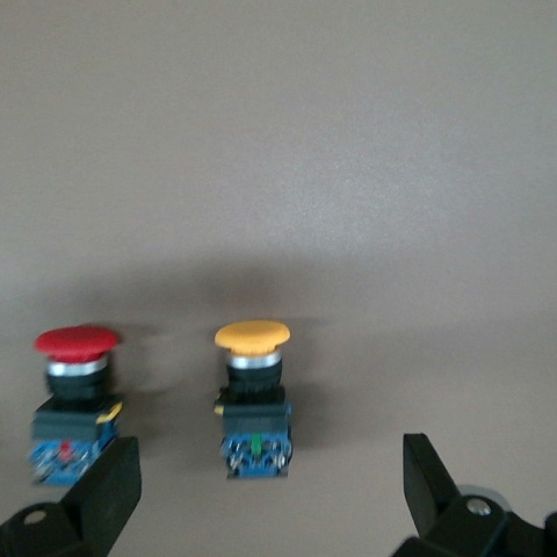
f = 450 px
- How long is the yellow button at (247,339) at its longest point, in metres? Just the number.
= 0.039
